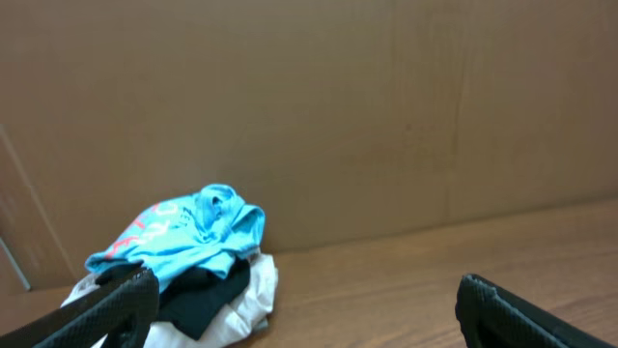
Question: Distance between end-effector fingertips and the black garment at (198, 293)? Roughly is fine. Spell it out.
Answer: Thirty-eight centimetres.

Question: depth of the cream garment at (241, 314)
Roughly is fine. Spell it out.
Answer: Forty-four centimetres.

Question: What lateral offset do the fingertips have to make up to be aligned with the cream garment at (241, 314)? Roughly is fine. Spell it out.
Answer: Left ten centimetres.

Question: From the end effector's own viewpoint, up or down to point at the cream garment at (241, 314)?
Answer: Down.

